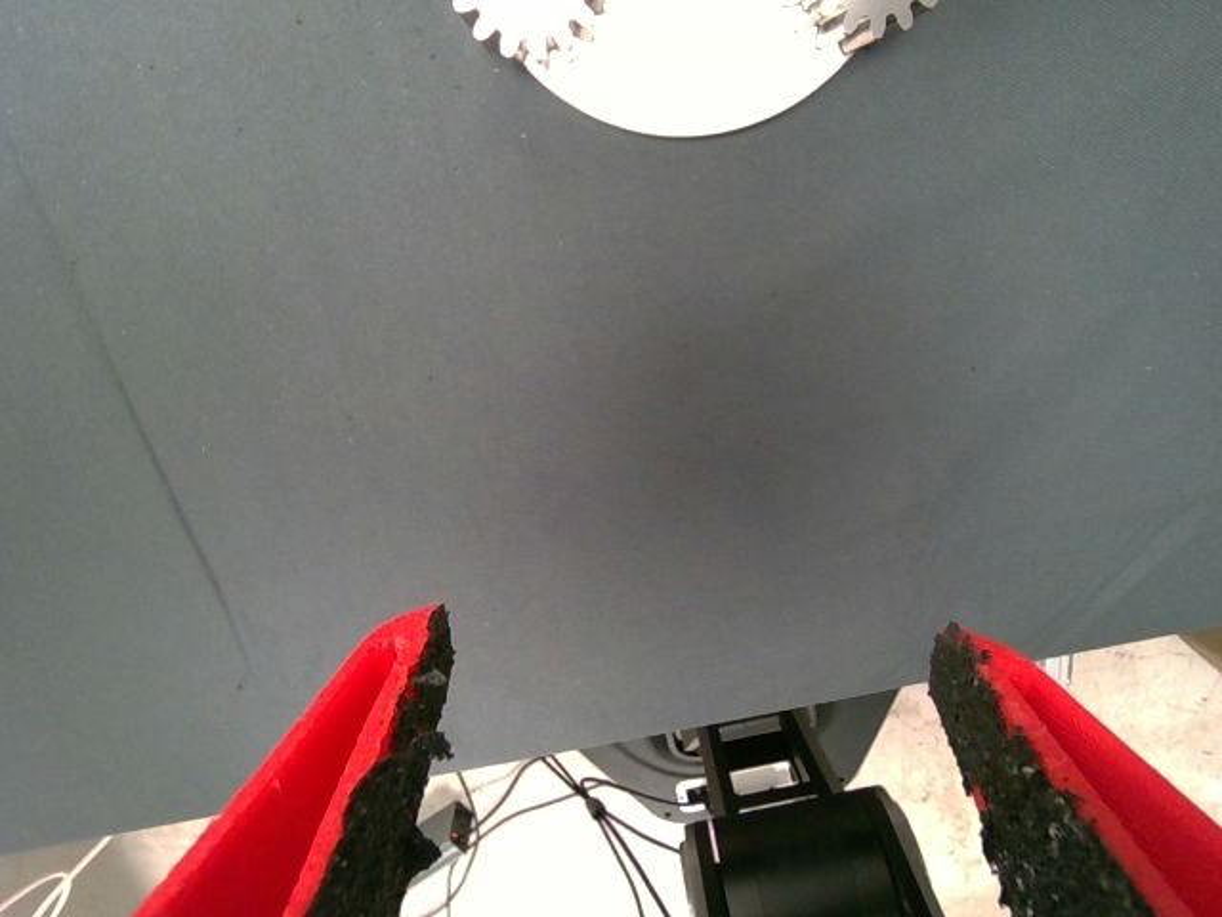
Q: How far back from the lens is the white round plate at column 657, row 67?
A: 23.5 centimeters
